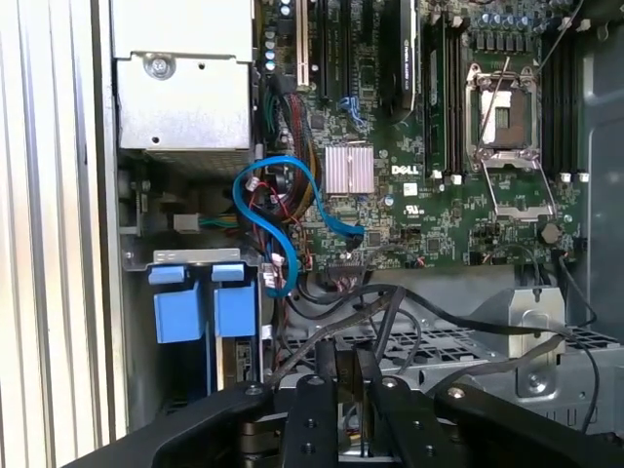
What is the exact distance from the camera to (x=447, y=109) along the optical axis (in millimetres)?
351

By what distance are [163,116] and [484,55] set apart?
1.052 feet

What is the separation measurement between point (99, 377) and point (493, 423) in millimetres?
353

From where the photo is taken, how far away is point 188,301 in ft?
0.663

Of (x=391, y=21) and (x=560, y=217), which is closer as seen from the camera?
(x=391, y=21)

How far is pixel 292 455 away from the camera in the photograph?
0.075 metres

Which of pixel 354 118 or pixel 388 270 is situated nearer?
pixel 354 118

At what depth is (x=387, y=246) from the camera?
0.355 m

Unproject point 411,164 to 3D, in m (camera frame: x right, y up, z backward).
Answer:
(0.094, 0.070, -0.362)

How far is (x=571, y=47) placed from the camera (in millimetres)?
378

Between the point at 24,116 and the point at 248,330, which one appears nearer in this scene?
the point at 248,330

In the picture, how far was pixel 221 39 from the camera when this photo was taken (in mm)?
191

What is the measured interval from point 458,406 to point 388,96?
271mm

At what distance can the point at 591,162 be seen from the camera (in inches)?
15.10

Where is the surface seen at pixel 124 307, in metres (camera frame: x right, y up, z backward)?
(-0.093, -0.034, -0.192)

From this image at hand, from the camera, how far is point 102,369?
343 mm

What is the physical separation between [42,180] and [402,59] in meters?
0.314

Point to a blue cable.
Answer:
(278,237)
